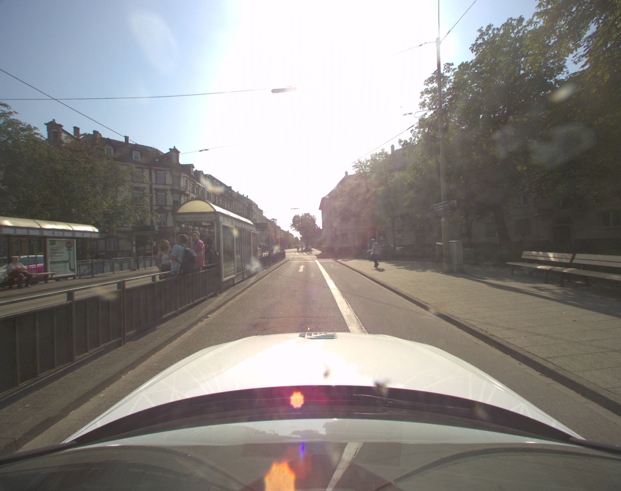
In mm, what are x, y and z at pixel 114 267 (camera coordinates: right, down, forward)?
(-12934, 1480, 15015)

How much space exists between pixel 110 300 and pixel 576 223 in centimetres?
3575

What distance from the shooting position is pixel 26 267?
9996 millimetres

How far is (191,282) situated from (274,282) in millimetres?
4902

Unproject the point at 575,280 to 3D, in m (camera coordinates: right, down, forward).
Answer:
(7.58, 1.05, 6.77)

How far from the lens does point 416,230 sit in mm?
36748

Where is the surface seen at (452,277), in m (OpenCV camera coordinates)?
(5.19, 1.26, 8.79)

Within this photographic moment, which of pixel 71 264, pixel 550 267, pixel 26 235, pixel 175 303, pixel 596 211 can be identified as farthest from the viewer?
pixel 596 211

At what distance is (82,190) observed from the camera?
68.3 ft

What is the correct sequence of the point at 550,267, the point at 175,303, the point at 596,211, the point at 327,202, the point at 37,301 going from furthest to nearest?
the point at 327,202 > the point at 596,211 > the point at 37,301 > the point at 550,267 > the point at 175,303

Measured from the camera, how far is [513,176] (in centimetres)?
1324

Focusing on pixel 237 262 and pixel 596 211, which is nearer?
pixel 237 262

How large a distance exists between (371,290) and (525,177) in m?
13.1

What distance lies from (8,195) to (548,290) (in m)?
29.6

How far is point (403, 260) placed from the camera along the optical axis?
16.9 metres

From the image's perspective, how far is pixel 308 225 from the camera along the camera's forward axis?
2877 inches

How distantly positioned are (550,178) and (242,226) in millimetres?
17031

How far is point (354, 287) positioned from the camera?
8574 mm

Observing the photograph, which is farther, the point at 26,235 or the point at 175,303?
the point at 26,235

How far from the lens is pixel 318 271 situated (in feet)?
46.8

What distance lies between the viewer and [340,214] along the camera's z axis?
36.5m

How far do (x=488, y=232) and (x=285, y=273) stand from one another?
94.7 ft
